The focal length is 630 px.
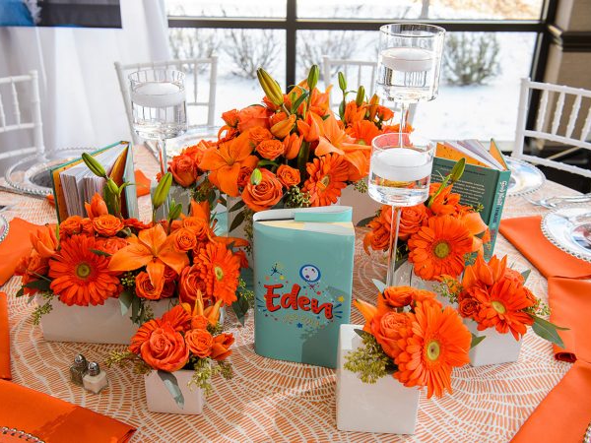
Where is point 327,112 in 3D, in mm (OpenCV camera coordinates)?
(60, -205, 1195)

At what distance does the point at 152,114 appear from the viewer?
3.90 ft

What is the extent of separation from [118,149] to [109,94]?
1.96 m

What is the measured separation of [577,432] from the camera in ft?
3.10

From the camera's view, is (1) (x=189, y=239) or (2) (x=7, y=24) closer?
(1) (x=189, y=239)

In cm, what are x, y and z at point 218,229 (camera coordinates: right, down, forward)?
(-16, 2, 130)

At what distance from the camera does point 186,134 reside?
198cm

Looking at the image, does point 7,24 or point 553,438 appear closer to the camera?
point 553,438

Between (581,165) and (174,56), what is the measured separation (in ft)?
7.49

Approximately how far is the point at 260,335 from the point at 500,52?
125 inches

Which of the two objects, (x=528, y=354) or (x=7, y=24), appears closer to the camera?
(x=528, y=354)

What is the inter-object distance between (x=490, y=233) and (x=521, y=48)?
10.1 ft

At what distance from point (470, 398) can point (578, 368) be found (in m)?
0.20

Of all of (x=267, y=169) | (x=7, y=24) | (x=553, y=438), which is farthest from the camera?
(x=7, y=24)

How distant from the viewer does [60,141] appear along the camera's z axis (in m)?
2.97

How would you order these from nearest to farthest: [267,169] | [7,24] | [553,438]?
[553,438], [267,169], [7,24]

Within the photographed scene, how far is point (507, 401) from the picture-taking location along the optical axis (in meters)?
1.01

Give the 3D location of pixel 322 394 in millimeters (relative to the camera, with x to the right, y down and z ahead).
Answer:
(43, 277, 1013)

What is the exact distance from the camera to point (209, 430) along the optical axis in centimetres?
94

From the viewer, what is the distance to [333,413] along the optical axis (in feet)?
3.20

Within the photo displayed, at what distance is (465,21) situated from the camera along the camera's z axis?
3.10 m

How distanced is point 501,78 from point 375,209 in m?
2.78

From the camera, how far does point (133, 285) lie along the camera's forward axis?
1.00 m
